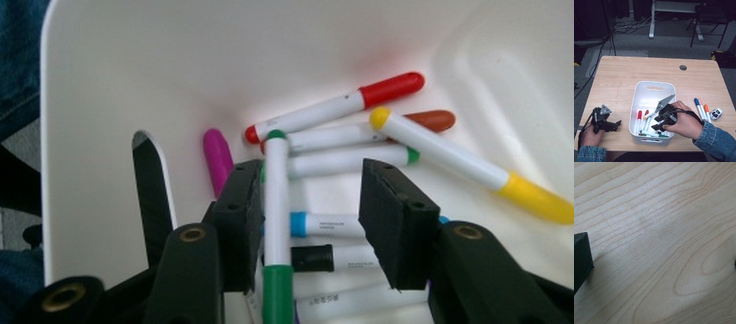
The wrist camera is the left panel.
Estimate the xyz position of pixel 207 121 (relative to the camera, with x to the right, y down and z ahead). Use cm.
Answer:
(-5.2, -2.7, 19.3)

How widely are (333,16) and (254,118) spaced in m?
0.090

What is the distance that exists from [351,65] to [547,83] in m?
0.129

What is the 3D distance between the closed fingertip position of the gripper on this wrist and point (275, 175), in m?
0.064

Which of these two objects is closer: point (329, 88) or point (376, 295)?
point (376, 295)

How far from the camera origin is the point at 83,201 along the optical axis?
8.8cm

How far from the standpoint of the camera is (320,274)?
19.4cm

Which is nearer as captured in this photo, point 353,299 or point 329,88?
point 353,299

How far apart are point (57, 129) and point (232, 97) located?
0.120 m

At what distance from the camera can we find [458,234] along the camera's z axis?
0.226 ft

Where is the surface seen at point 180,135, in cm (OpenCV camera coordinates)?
(-5.8, -1.4, 16.1)

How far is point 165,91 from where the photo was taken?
0.153 m

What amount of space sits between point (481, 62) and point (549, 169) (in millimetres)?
86

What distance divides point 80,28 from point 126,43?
0.022m

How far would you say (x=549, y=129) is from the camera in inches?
7.58

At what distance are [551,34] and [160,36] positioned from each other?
0.225m

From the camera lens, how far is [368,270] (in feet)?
0.621

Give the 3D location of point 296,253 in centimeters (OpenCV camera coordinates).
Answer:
(0.7, 5.8, 18.3)

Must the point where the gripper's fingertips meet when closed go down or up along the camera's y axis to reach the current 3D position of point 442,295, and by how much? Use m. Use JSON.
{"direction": "down", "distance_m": 0.026}

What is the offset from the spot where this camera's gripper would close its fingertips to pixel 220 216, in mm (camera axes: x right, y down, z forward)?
(-25, 7, -37)

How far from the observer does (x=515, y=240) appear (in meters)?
0.186

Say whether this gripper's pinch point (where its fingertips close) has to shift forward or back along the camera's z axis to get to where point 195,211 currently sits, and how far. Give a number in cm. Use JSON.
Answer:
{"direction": "forward", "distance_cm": 4.2}

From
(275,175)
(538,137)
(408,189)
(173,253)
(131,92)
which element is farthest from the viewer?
(538,137)

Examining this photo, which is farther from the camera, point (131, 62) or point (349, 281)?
point (349, 281)

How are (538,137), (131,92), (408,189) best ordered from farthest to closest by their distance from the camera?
(538,137), (131,92), (408,189)

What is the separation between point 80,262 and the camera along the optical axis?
82 millimetres

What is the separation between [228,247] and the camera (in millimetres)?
76
